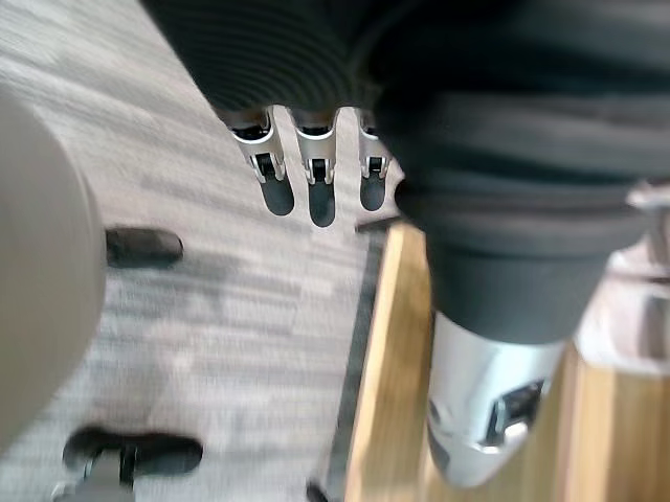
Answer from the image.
Query: Point (89,42) and point (313,182): which one is nearer to the camera?
Result: Point (313,182).
Query: Point (123,293) and point (375,370): which one is nearer to the camera?
Result: Point (123,293).
Query: Point (9,252) and point (116,358): which one is nearer to the camera?
Result: Point (9,252).
Query: Quick one: depth of point (299,127)? Answer in centimetres.
Result: 12.1cm.
Query: Using depth, how far is point (9,252) from point (299,127)? Answer in centimetres.
Result: 12.9cm.
